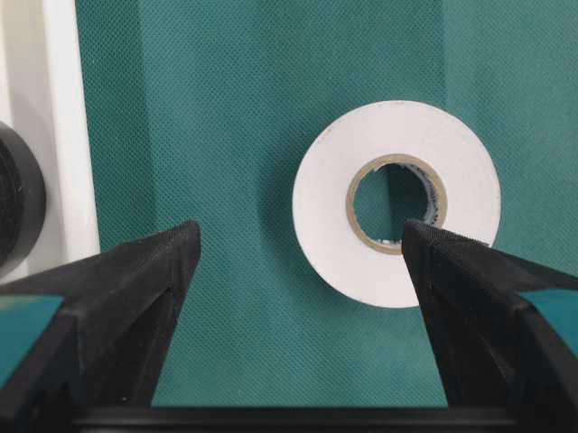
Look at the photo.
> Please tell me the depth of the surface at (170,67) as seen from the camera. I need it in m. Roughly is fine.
0.22 meters
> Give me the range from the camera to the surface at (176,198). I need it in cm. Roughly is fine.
23 centimeters
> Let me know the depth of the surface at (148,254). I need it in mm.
130 millimeters
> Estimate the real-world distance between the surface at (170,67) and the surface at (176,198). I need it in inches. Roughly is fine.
2 inches
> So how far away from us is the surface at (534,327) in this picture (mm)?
88 millimeters
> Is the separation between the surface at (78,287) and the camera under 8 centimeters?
no
